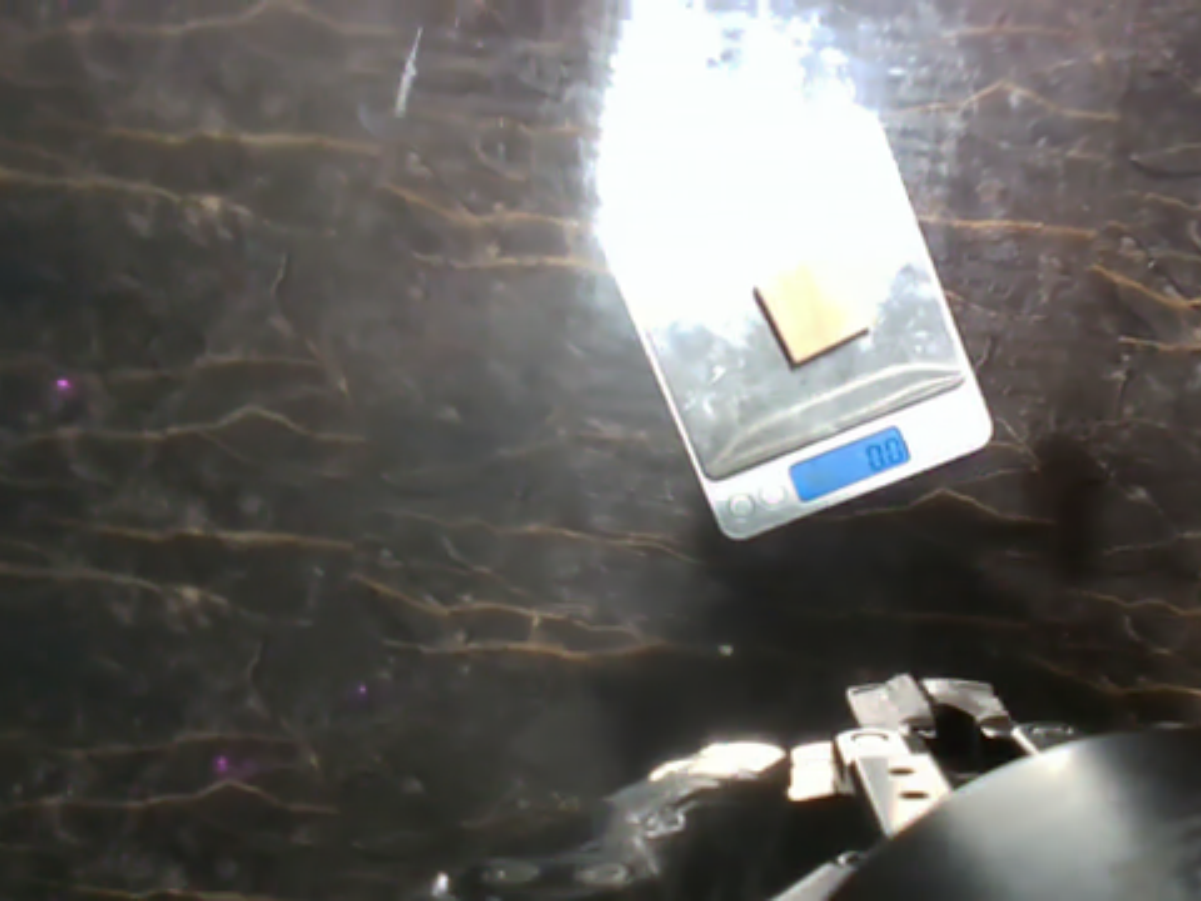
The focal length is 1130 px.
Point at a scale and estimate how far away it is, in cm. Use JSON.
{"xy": [761, 239], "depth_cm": 40.5}
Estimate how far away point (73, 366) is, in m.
0.419
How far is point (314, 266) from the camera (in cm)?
41.3
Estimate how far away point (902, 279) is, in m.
0.401
